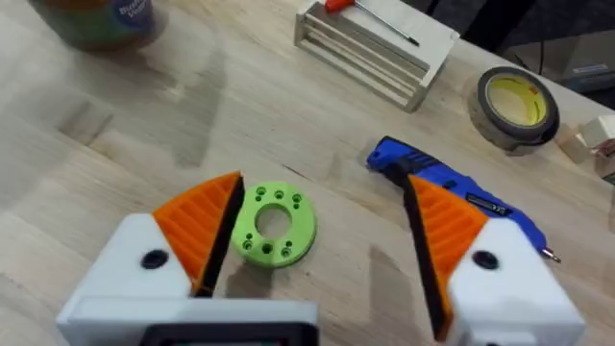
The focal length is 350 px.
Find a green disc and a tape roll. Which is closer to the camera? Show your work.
Green disc: at (270, 253), depth ≈ 34.2 cm
Tape roll: at (513, 107), depth ≈ 47.6 cm
Comparison: 34.2 < 47.6
Closer: green disc
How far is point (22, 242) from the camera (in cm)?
33.7
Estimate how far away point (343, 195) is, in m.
0.396
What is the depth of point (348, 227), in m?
0.382
